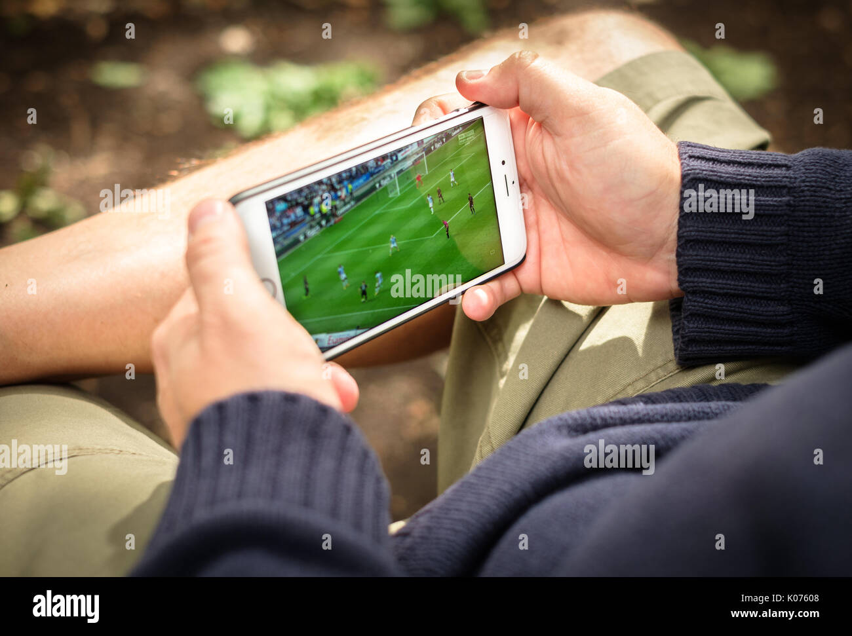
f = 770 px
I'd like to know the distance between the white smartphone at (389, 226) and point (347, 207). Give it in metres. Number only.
0.028

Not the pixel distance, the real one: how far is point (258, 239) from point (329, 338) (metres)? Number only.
0.063

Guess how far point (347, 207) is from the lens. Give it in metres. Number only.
0.389

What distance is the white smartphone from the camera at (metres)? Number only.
0.406

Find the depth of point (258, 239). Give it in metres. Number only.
0.358

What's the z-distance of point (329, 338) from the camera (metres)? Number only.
0.388

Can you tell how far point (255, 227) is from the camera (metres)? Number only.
0.357

